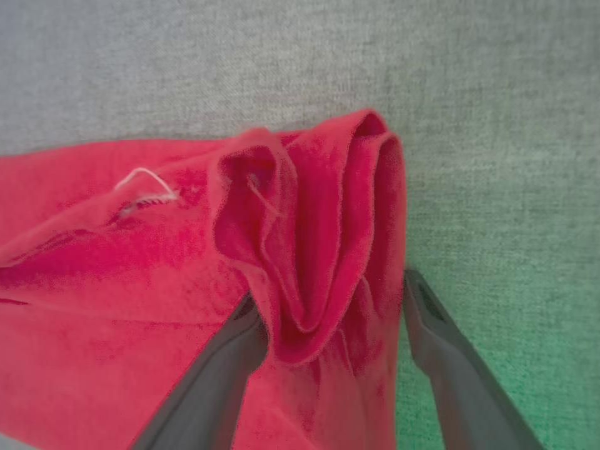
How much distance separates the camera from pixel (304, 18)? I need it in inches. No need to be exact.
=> 4 in
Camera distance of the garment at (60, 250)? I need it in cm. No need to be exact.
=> 13 cm
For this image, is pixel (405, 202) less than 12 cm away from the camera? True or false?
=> True
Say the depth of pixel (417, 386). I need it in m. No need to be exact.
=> 0.09 m
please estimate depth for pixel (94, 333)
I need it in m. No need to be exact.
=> 0.13 m
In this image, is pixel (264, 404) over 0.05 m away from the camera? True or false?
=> True
